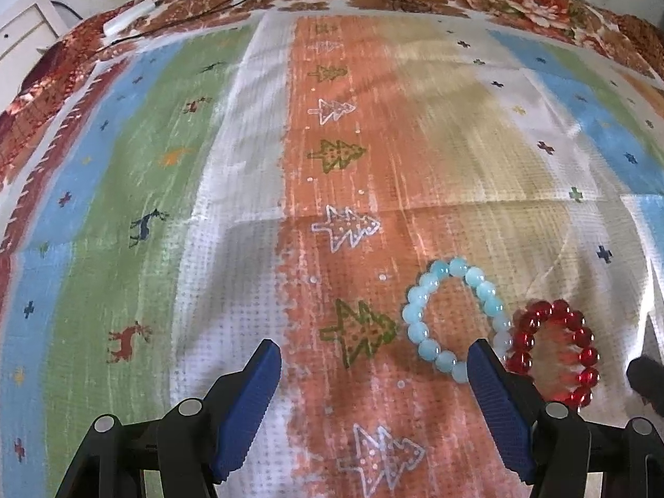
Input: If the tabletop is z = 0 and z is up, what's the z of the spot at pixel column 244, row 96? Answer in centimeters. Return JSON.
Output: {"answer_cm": 0.0}
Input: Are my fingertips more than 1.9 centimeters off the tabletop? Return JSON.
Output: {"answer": true}
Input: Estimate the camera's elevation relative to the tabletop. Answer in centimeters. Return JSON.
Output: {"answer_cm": 16.3}
